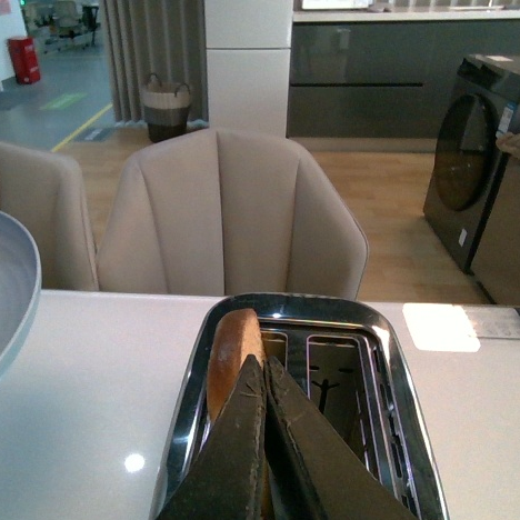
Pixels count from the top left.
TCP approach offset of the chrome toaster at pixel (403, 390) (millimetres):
137
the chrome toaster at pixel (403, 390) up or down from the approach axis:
down
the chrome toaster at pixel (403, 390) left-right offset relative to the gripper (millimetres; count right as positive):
+110
